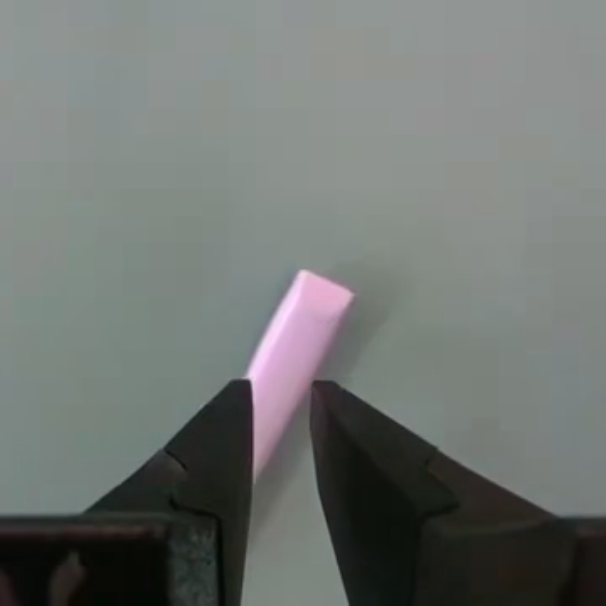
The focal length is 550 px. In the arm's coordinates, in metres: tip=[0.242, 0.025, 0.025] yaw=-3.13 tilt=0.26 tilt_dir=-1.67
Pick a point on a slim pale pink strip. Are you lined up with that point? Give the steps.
Slim pale pink strip: at (305, 320)
Spot straight below the gripper: (270, 372)
Gap right in the image ≈ 0.009 m
Gap up in the image ≈ 0.013 m
Image right, in the arm's axes = (cos(yaw), sin(yaw)) = (cos(-3.13), sin(-3.13)) = (-1.000, -0.012)
Image up, in the arm's axes = (-sin(yaw), cos(yaw)) = (0.012, -1.000)
Move = gap right * image right + gap up * image up = 0.009 * (-1.000, -0.012) + 0.013 * (0.012, -1.000) = (-0.009, -0.013) m
New position = tip + move = (0.242, 0.025) + (-0.009, -0.013) = (0.233, 0.012) m
Length of the move = sqrt((-0.009)^2 + (-0.013)^2) = 0.016 m
Lined up (within 0.02 m)? 0.016 < 0.02, so yes
